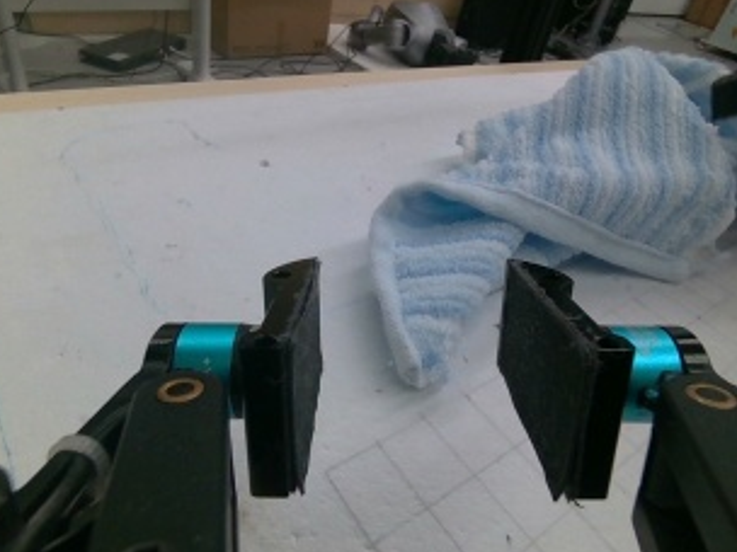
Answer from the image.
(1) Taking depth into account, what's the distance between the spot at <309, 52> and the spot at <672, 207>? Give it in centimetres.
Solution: approx 247 cm
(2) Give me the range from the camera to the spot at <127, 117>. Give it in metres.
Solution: I'd say 0.30 m.
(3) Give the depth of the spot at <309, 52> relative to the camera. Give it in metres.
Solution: It's roughly 2.46 m from the lens.
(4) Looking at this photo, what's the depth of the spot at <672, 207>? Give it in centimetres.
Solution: 25 cm from the camera.
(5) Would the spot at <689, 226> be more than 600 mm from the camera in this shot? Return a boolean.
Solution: false
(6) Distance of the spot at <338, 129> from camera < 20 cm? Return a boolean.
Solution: false
